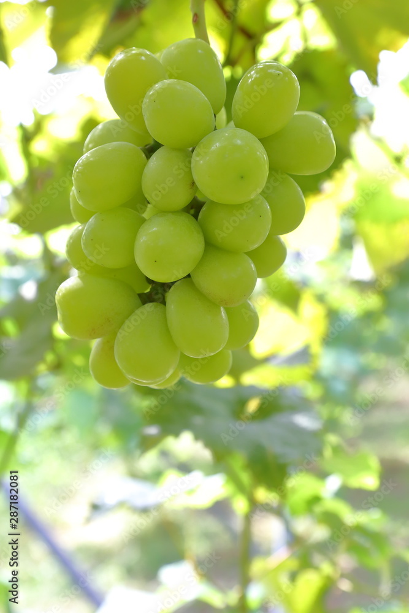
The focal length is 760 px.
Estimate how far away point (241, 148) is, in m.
0.273
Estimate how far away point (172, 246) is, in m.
0.278
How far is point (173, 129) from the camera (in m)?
0.285
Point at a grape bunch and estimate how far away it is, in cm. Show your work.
Location: (183, 213)
Edges: (127, 384), (213, 51)
Span in pixels = sqrt((213 - 127)**2 + (384 - 51)**2) = 344 px
True span ~ 13.4 cm
Depth = focal length * true span / span in pixels = 760 * 13.4 / 344 = 29.6 cm
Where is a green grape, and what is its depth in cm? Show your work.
Location: (132, 84)
Edges: (127, 122), (137, 49)
Span in pixels = sqrt((137 - 127)**2 + (122 - 49)**2) = 74 px
True span ~ 2.9 cm
Depth = focal length * true span / span in pixels = 760 * 2.9 / 74 = 29.8 cm
